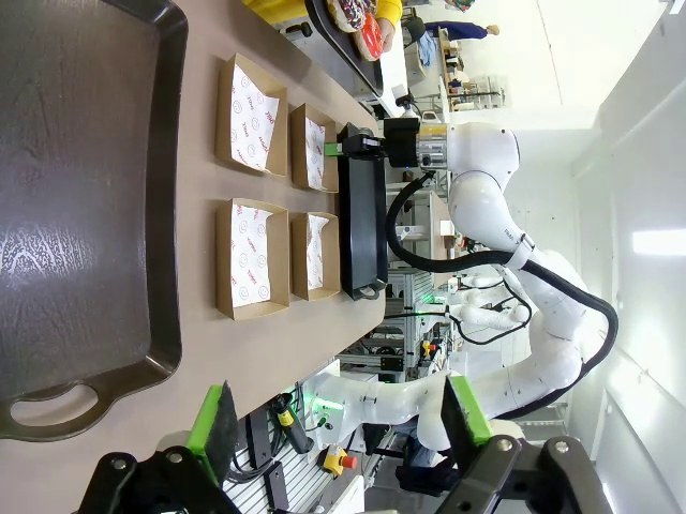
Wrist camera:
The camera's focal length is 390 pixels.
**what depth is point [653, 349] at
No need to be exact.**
232 cm

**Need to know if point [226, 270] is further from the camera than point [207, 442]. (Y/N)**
Y

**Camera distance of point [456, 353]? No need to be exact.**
265 cm

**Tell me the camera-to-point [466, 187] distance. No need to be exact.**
60 cm

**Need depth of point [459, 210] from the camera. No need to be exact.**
60 cm

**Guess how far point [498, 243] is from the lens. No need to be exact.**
59 cm

